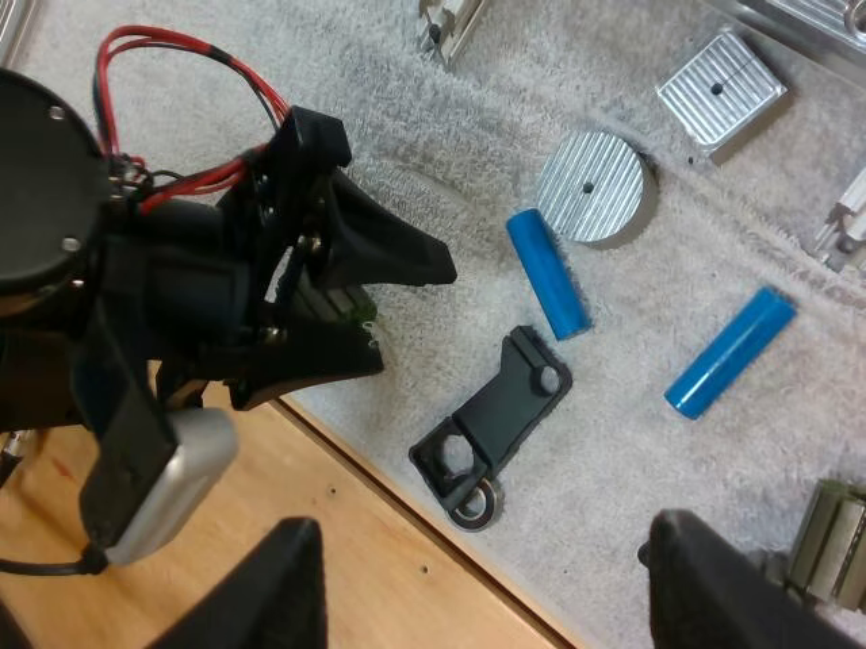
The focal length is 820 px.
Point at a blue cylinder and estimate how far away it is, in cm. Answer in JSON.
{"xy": [767, 314], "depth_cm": 35.0}
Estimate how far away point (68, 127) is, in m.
0.222
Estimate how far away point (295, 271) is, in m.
0.309
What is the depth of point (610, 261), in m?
0.395
